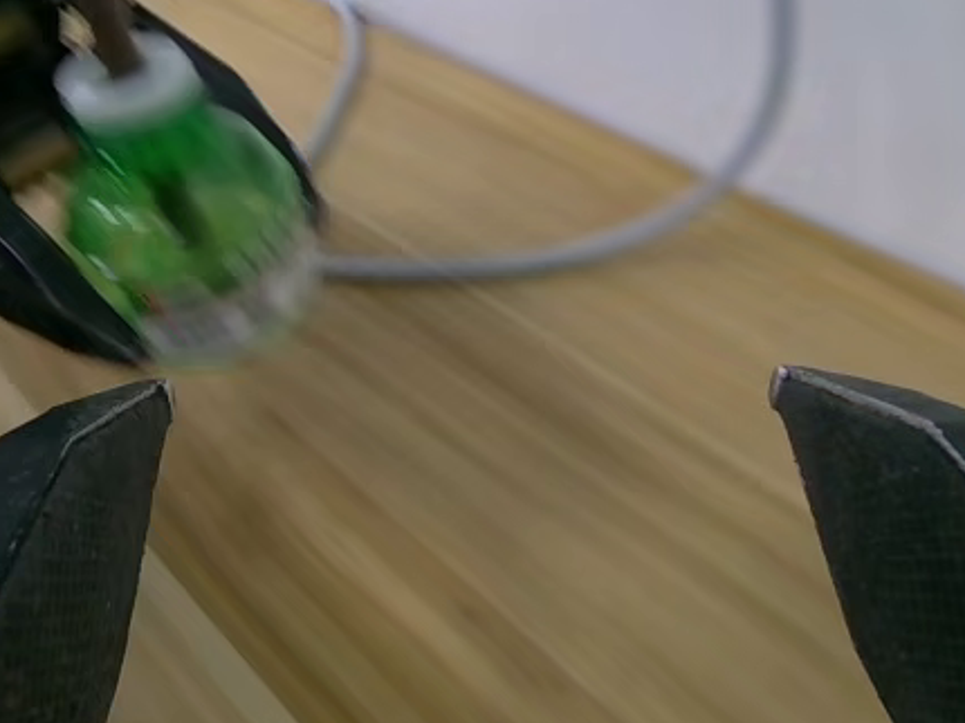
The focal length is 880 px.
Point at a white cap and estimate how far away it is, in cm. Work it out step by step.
Location: (164, 86)
Edges: (65, 105), (192, 62)
Size in pixels = sqrt((192 - 65)^2 + (105 - 62)^2) = 134 px
Physical size: about 2.6 cm
Depth = focal length * physical size / size in pixels = 880 * 2.6 / 134 = 17.1 cm
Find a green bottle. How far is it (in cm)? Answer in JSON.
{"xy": [189, 232], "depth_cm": 17.1}
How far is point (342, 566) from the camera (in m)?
0.283
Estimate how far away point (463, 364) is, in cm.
32.3
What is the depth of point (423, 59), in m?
0.457
